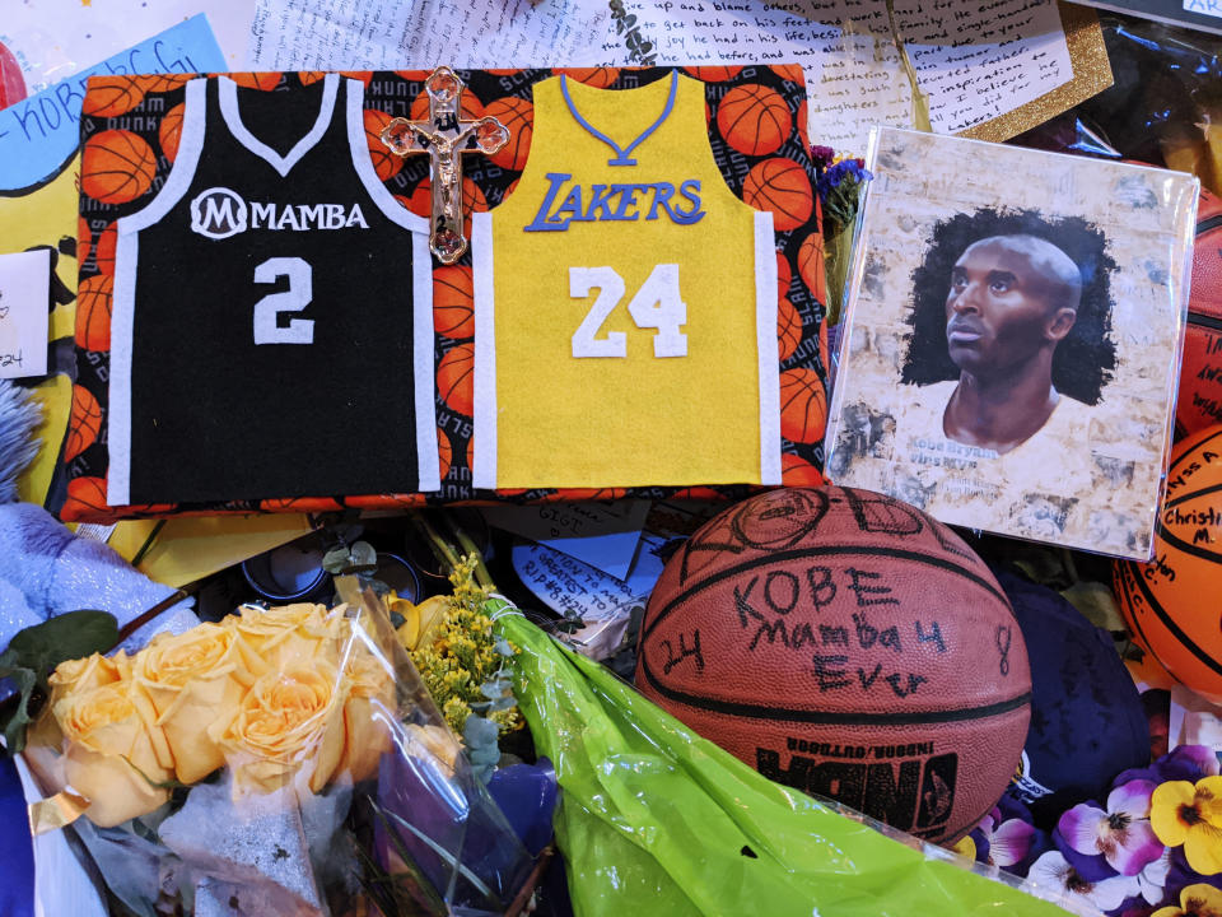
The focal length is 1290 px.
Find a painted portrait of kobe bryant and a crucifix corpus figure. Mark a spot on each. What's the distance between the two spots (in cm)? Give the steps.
Painted portrait of kobe bryant: pixel (1013, 339), depth ≈ 94.3 cm
Crucifix corpus figure: pixel (446, 156), depth ≈ 88.0 cm
Difference in the image plane ≈ 42.6 cm
Depth difference = 94.3 - 88.0 = 6.3 cm
Distance = sqrt(difference in the image plane^2 + depth difference^2) = sqrt(42.6^2 + 6.3^2) = 43.1 cm
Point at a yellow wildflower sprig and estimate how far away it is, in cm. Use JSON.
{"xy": [467, 657], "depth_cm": 77.9}
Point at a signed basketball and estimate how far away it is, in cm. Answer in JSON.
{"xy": [843, 653], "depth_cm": 74.6}
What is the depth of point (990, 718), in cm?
76.1
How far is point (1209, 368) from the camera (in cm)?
95.5
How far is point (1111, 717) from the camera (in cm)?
90.2
